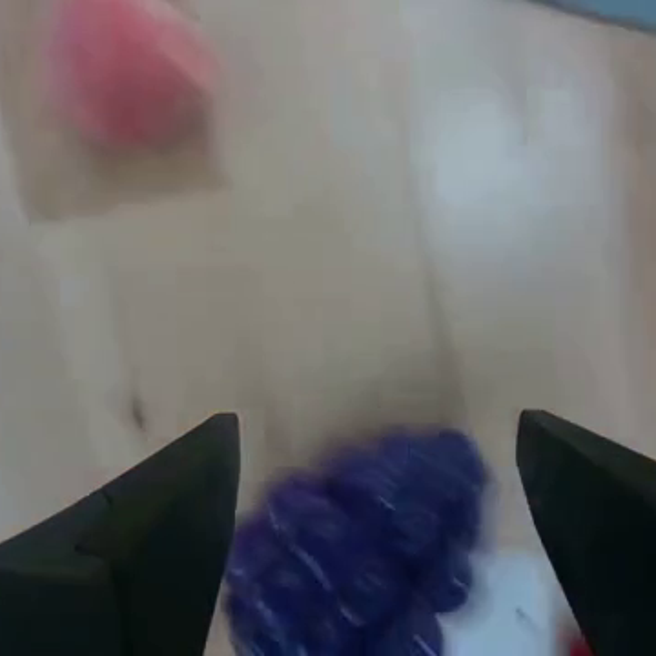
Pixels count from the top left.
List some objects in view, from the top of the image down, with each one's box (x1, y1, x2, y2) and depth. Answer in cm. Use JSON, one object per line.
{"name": "pink object", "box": [47, 0, 217, 148], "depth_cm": 11.3}
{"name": "purple grape bunch", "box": [224, 430, 487, 656], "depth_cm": 12.6}

